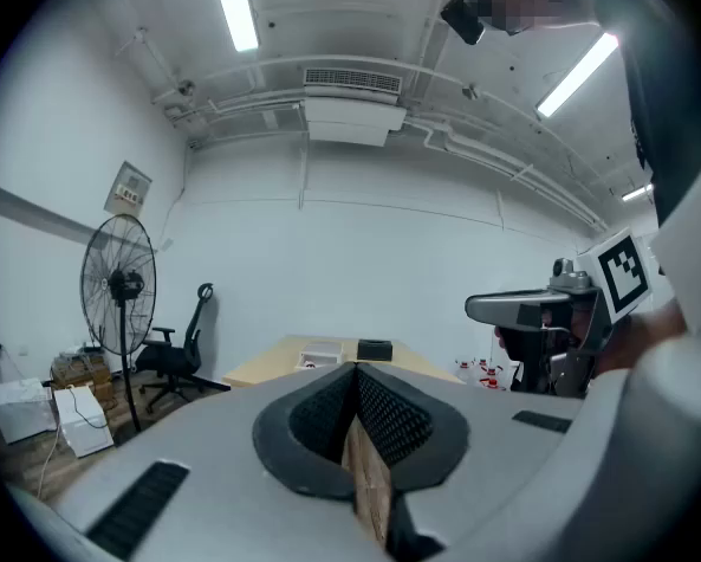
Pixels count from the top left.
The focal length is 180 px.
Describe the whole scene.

The fisheye view looks past a gripper with dark, textured fingers into a room with white walls, exposed ceiling pipes and bright strip lights. A large black fan and an office chair stand on the left, near some boxes on the floor, and a light-coloured table is in the middle. On the right is a second gripper device with a black and white square marker.

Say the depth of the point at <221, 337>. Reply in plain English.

Close to 5.1 ft.

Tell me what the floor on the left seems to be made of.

It seems to be made of wood or wood-look planks.

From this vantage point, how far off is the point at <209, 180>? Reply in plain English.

5.6 ft, roughly.

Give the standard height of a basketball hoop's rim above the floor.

10 feet (about 3.05 m)

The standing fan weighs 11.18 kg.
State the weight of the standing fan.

11.18 kg

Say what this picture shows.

A wide-angle view from a gripper shows a white-walled room with a standing fan, an office chair, a light wooden table and another gripper device on the right.

